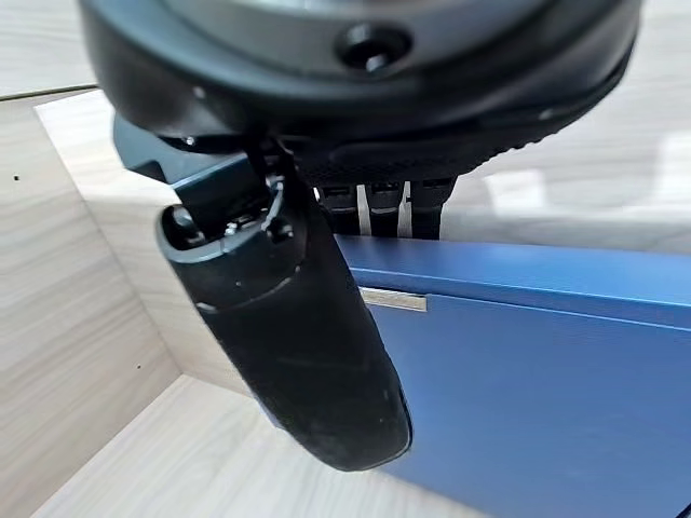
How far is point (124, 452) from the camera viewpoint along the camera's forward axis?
0.381 metres

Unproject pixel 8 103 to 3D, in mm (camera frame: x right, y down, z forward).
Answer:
(-302, -150, 286)

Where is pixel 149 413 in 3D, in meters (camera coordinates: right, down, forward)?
(-0.255, 0.188, 0.426)

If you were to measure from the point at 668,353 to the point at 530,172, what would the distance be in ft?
0.285

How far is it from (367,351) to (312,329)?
15 mm

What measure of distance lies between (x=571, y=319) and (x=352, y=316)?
0.304 feet

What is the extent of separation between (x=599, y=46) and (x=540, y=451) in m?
0.189

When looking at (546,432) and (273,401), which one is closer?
(273,401)

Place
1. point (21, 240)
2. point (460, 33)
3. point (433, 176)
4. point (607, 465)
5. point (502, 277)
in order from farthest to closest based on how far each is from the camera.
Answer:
1. point (21, 240)
2. point (607, 465)
3. point (502, 277)
4. point (433, 176)
5. point (460, 33)

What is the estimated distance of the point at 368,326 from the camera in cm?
7.6

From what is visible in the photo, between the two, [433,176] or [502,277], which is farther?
[502,277]

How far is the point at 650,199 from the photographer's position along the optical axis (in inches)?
5.40

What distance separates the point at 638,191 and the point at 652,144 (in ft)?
0.063

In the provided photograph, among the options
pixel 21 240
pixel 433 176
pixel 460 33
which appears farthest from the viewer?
pixel 21 240

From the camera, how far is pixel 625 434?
138mm

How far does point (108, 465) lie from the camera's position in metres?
0.369

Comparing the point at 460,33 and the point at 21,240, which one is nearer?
the point at 460,33

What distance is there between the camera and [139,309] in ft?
1.370

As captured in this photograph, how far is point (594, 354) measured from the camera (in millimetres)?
119

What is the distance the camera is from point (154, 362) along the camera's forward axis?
17.50 inches

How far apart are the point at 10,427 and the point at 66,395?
0.170 ft

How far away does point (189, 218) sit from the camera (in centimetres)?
6.3

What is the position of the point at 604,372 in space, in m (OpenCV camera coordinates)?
(0.098, 0.039, 0.123)
